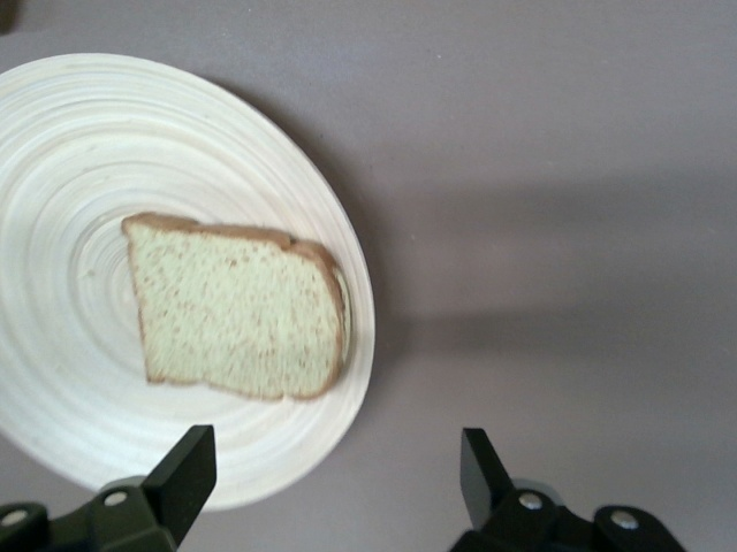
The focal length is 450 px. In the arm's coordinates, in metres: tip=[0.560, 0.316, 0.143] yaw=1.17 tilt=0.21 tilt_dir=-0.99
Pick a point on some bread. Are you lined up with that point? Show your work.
Bread: at (244, 305)
Going straight down, the gripper lands at: (371, 327)
Gap right in the picture ~ -0.076 m
Gap up in the picture ~ 0.013 m
Picture right, in the arm's axes = (cos(yaw), sin(yaw)) = (cos(1.17), sin(1.17)) = (0.390, 0.921)
Picture up, in the arm's axes = (-sin(yaw), cos(yaw)) = (-0.921, 0.390)
Move = gap right * picture right + gap up * picture up = -0.076 * (0.390, 0.921) + 0.013 * (-0.921, 0.390) = (-0.042, -0.065) m
Goal = tip + move = (0.560, 0.316) + (-0.042, -0.065) = (0.518, 0.251) m
Distance to move = sqrt((-0.042)**2 + (-0.065)**2) = 0.077 m
Lined up (within 0.02 m)? 0.077 >= 0.02, so no
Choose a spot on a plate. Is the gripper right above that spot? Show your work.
Plate: at (111, 137)
Going straight down, the gripper lands at: (371, 327)
Gap right in the picture ~ -0.154 m
Gap up in the picture ~ 0.111 m
Picture right, in the arm's axes = (cos(yaw), sin(yaw)) = (cos(1.17), sin(1.17)) = (0.390, 0.921)
Picture up, in the arm's axes = (-sin(yaw), cos(yaw)) = (-0.921, 0.390)
Move = gap right * picture right + gap up * picture up = -0.154 * (0.390, 0.921) + 0.111 * (-0.921, 0.390) = (-0.162, -0.099) m
Goal = tip + move = (0.560, 0.316) + (-0.162, -0.099) = (0.398, 0.217) m
Distance to move = sqrt((-0.162)**2 + (-0.099)**2) = 0.190 m
Lined up (within 0.02 m)? 0.190 >= 0.02, so no
